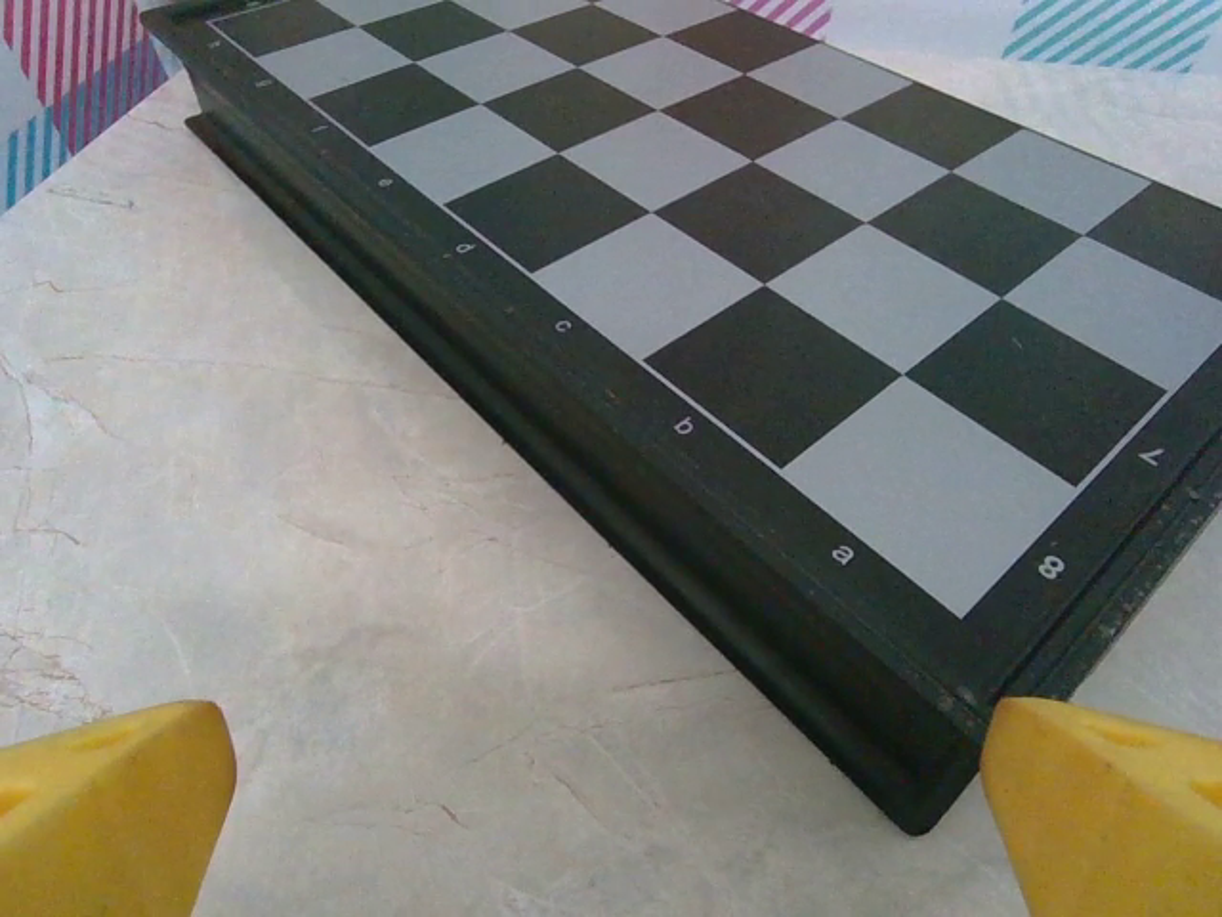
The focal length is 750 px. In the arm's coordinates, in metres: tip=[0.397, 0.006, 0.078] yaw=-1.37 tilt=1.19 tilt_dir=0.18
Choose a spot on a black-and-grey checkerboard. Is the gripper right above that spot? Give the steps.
Black-and-grey checkerboard: pixel (940, 323)
Going straight down, the gripper lands at: (596, 868)
Offset right in the picture ≈ 0.078 m
Offset up in the picture ≈ 0.102 m
Picture right, in the arm's axes = (cos(yaw), sin(yaw)) = (cos(-1.37), sin(-1.37)) = (0.199, -0.980)
Picture up, in the arm's axes = (-sin(yaw), cos(yaw)) = (0.980, 0.199)
Move = offset right × picture right + offset up × picture up = 0.078 × (0.199, -0.980) + 0.102 × (0.980, 0.199) = (0.115, -0.056) m
New position = tip + move = (0.397, 0.006) + (0.115, -0.056) = (0.512, -0.050) m
Distance to move = √(0.115² + (-0.056)²) = 0.128 m
Lined up (within 0.02 m)? 0.128 ≥ 0.02, so no
